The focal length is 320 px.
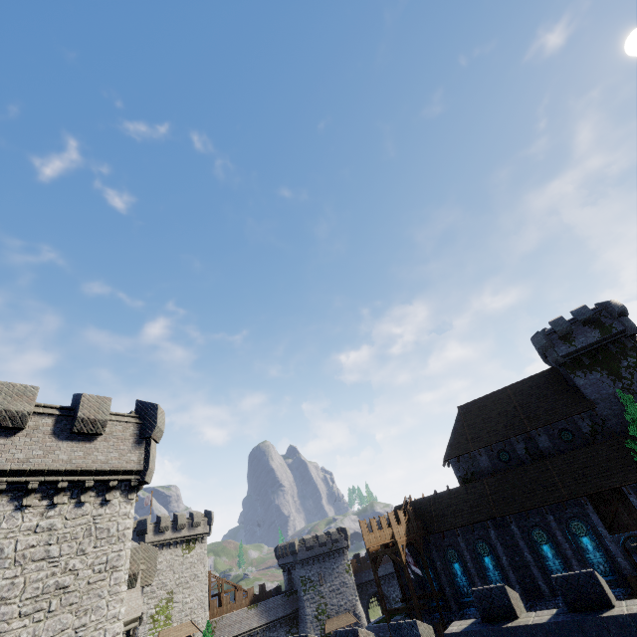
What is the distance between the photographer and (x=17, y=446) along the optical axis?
13023mm

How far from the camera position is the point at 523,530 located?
27844mm

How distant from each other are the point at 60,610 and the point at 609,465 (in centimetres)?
3653

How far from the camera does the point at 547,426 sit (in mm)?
31562

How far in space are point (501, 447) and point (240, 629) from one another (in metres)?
45.9

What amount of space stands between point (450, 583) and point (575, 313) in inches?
1141

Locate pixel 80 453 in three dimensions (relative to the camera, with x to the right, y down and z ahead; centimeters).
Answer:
(-1086, 615, 1452)

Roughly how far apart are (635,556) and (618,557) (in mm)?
10829

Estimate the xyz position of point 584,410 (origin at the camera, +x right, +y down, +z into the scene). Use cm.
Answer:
(2493, 862, 2983)

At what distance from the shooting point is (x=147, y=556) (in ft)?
65.1

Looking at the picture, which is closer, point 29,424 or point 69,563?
point 69,563

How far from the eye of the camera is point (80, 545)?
13.2m

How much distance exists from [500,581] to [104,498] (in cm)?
3226

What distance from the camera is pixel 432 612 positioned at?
2981cm

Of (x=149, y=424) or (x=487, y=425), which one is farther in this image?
(x=487, y=425)

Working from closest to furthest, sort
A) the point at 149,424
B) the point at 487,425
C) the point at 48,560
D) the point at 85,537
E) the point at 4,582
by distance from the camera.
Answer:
the point at 4,582
the point at 48,560
the point at 85,537
the point at 149,424
the point at 487,425

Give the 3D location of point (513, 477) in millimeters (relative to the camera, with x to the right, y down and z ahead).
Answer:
(18576, 15156, 30406)

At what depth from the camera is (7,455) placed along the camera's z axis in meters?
12.7

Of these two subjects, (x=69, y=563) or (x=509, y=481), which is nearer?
(x=69, y=563)

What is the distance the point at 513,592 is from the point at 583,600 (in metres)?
2.35

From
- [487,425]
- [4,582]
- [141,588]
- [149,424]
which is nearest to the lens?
[4,582]

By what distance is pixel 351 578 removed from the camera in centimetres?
5566

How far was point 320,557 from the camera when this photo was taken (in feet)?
184
